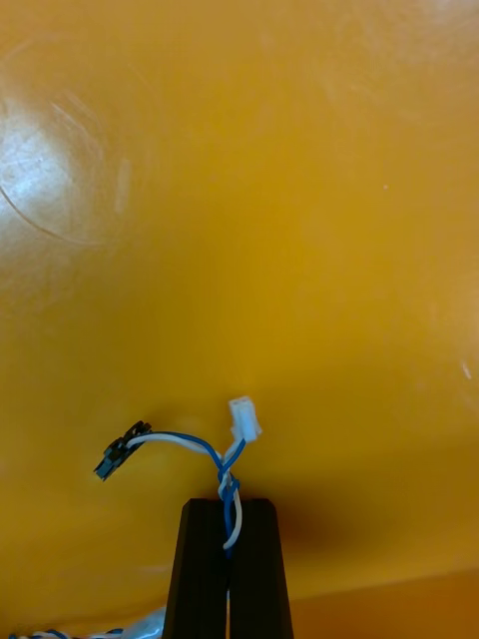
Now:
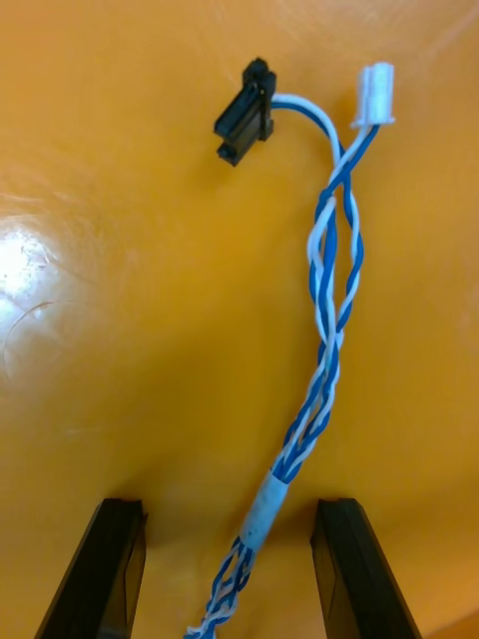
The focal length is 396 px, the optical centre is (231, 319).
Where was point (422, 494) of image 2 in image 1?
[411, 443]
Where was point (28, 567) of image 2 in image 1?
out of view
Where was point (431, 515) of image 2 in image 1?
[409, 470]
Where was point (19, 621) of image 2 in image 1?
out of view
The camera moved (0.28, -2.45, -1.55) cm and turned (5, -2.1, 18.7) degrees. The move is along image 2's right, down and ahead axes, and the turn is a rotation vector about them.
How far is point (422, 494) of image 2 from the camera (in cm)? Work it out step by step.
In image 1: (411, 443)
Lens distortion: small
Without the rotation = (411, 443) rotated by (-5, 2.1, -18.7) degrees = (471, 414)
Parallax in y = 414 - 494 = -80 px
Pixels from centre = 414 - 319 = 95 px
Depth = (focal length · move down - pixels from centre · move ahead) / parallax = (396 · (-2.45) - 95 · (-1.55)) / (-80) = (-970.2 - (-147.25)) / (-80) = -822.95 / (-80) = 10.3 cm
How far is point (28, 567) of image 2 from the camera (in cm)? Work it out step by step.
In image 1: out of view, so can't triangulate
Estimated depth ≈ 10.7 cm
